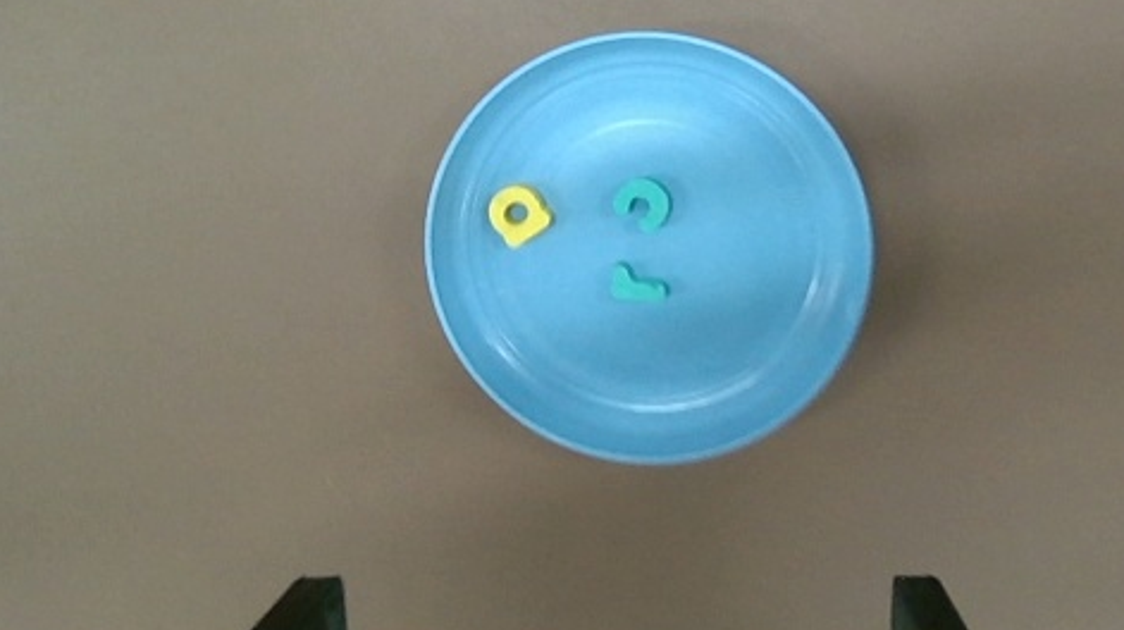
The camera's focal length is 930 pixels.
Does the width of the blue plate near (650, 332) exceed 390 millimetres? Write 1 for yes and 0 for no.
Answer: 0
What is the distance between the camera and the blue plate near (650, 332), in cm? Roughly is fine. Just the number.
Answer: 44
